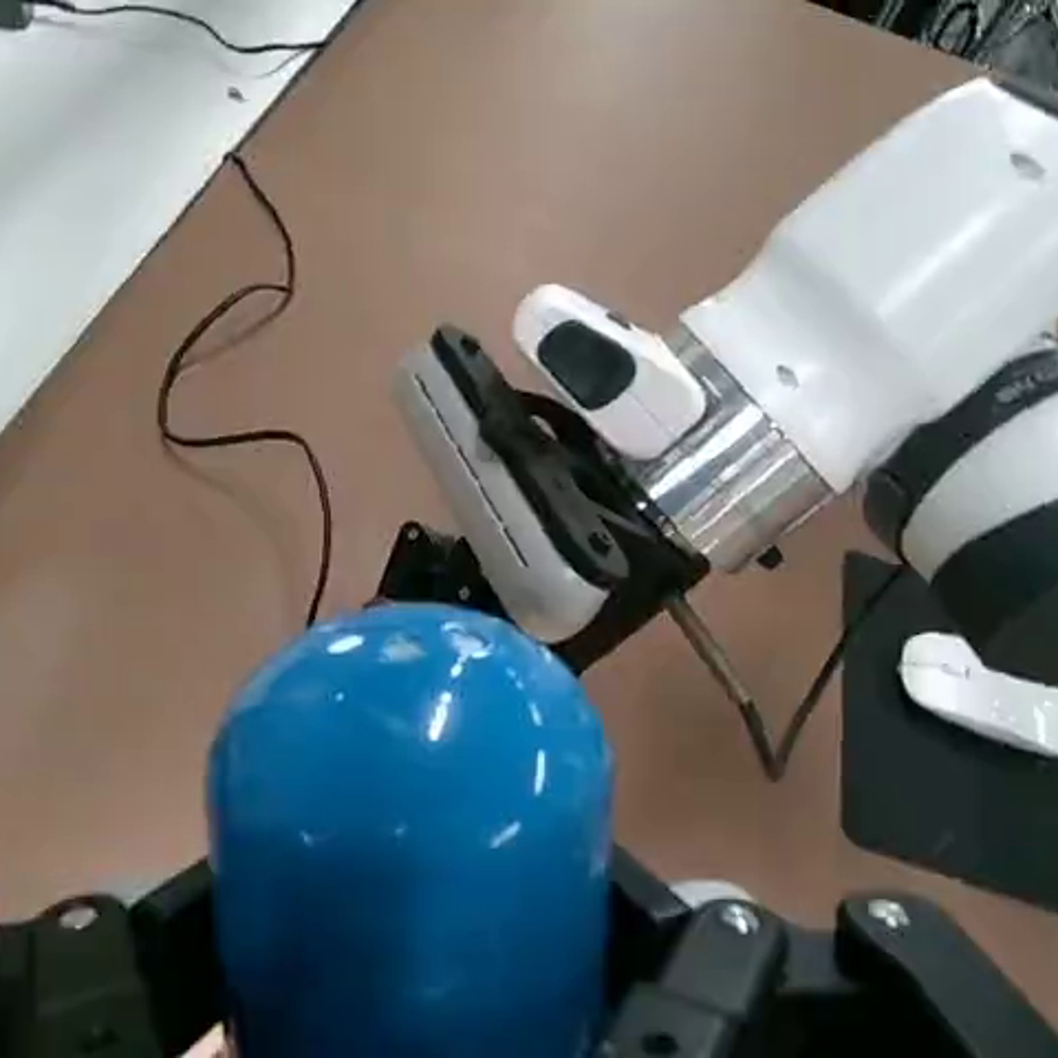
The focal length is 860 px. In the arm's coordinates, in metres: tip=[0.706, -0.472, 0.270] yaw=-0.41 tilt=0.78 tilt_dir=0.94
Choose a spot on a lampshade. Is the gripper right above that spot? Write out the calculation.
Lampshade: pixel (411, 827)
Spot straight below the gripper: (439, 818)
Gap right in the picture ≈ -0.010 m
Gap up in the picture ≈ -0.019 m
Picture right, in the arm's axes = (cos(yaw), sin(yaw)) = (cos(-0.41), sin(-0.41)) = (0.917, -0.399)
Picture up, in the arm's axes = (-sin(yaw), cos(yaw)) = (0.399, 0.917)
Move = gap right * picture right + gap up * picture up = -0.010 * (0.917, -0.399) + (-0.019) * (0.399, 0.917) = (-0.017, -0.013) m
New position = tip + move = (0.706, -0.472) + (-0.017, -0.013) = (0.689, -0.485) m
Distance to move = sqrt((-0.017)^2 + (-0.013)^2) = 0.021 m
Lined up (within 0.02 m)? 0.021 >= 0.02, so no
